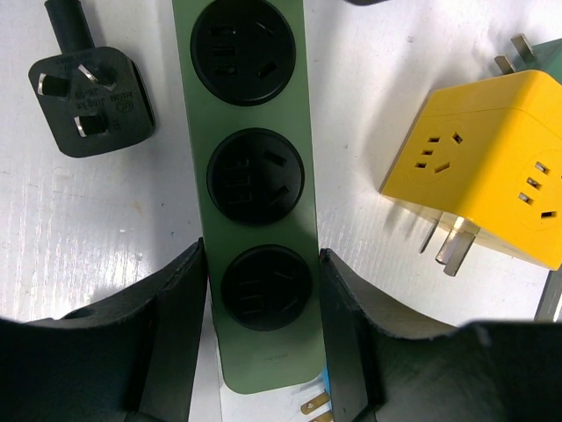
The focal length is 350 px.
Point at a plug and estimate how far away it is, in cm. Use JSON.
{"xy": [89, 88], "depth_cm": 11.8}
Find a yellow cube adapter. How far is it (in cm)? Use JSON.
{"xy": [479, 162], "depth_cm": 12.5}
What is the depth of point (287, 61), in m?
0.121
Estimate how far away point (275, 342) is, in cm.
14.4
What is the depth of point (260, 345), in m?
0.143
